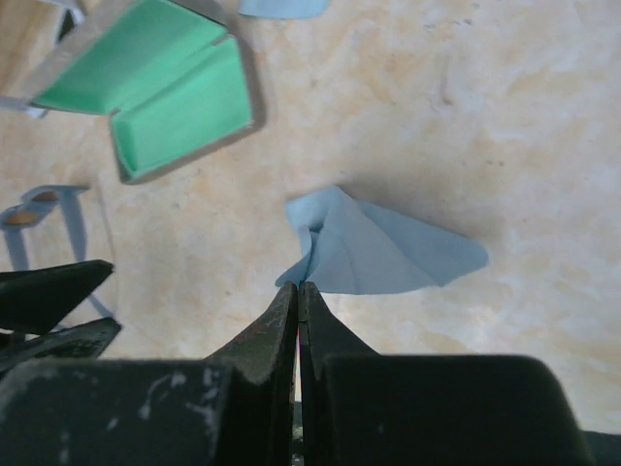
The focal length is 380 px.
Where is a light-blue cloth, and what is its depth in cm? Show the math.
Pixel: (363, 248)
Edges: (298, 235), (487, 258)
Apparent size = sqrt((487 - 298)^2 + (258 - 235)^2) = 190 px
Physical size: about 11.6 cm
Distance = focal length * physical size / apparent size = 380 * 11.6 / 190 = 23.2 cm
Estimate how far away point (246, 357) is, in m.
0.076
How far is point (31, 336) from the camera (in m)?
0.262
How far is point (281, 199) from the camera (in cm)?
27.0
